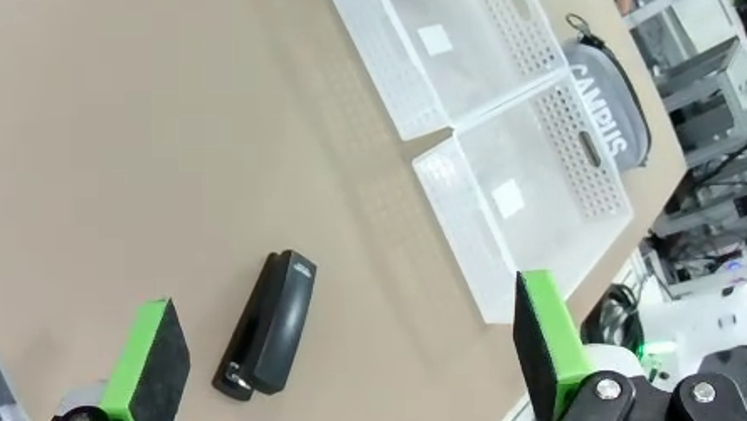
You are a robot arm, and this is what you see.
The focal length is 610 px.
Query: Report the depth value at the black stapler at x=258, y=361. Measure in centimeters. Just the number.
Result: 40.0
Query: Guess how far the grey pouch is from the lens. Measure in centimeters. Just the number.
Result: 81.0
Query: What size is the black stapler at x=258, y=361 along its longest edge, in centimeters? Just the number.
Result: 12.0
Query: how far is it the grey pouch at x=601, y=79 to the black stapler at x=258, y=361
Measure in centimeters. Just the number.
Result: 67.1
